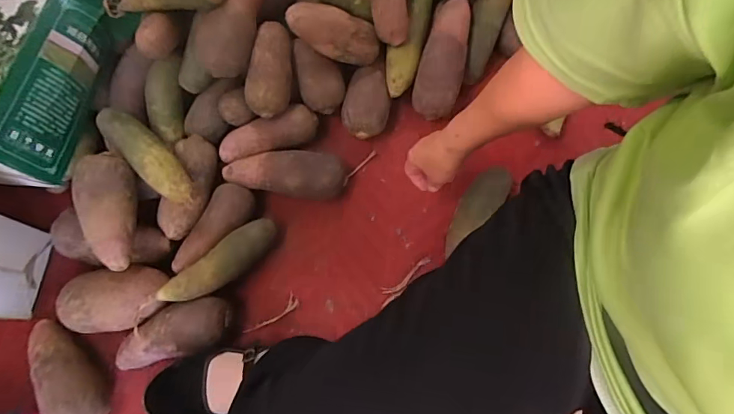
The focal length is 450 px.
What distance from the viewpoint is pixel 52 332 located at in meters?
0.669

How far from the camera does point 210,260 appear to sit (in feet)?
2.116

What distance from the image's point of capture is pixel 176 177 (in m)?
0.655

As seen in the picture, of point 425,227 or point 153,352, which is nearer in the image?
point 153,352

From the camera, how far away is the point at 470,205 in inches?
26.83

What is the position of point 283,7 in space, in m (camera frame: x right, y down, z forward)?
(-0.132, -0.316, 0.705)

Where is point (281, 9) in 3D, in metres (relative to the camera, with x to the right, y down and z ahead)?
(-0.135, -0.314, 0.709)

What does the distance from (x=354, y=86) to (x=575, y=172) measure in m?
0.433

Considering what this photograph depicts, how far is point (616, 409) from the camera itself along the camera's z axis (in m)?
0.309

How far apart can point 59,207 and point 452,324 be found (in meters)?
0.733

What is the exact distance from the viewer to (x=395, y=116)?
0.760 meters

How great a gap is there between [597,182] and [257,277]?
535 millimetres

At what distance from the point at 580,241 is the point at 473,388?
139 millimetres

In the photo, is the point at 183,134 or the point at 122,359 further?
the point at 183,134

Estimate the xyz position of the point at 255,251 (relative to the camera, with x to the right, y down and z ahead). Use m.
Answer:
(-0.171, 0.069, 0.686)

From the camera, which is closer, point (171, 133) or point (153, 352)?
point (153, 352)

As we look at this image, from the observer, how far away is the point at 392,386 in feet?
1.021

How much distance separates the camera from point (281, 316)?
2.287 feet

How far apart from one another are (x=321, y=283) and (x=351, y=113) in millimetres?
279

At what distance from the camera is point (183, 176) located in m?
0.664

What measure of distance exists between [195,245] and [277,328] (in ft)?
0.594
